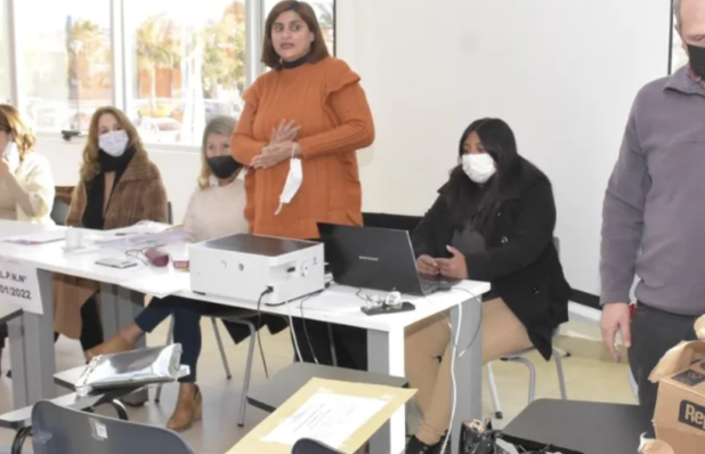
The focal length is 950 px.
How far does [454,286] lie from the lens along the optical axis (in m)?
3.04

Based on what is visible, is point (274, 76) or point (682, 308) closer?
point (682, 308)

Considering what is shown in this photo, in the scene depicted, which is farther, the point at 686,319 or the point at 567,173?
the point at 567,173

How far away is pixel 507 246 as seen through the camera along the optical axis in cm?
329

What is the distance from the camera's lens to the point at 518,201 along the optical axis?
3.37 metres

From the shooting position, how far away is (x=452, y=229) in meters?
3.53

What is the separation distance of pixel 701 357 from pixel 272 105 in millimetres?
2390

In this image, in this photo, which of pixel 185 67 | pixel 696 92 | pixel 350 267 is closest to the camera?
pixel 696 92

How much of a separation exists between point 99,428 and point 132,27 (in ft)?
17.9

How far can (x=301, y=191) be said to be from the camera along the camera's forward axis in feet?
11.9

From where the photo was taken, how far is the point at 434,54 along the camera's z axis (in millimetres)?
4801

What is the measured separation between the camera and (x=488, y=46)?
15.0ft

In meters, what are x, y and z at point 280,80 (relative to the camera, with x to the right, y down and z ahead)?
(-0.28, -0.57, 3.69)

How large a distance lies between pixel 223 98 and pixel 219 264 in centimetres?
365

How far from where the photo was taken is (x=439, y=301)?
2.88m

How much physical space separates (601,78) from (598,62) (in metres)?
0.07

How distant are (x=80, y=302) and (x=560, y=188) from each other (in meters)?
2.21

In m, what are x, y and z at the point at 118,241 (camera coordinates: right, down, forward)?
(-0.90, 0.06, 3.75)

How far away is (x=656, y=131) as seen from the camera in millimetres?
2138

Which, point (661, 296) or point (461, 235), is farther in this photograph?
point (461, 235)

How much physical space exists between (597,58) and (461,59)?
2.45 feet

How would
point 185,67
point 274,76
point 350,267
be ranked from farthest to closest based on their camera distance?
1. point 185,67
2. point 274,76
3. point 350,267

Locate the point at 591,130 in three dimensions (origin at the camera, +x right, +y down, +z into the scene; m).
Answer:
(1.09, -0.44, 4.25)
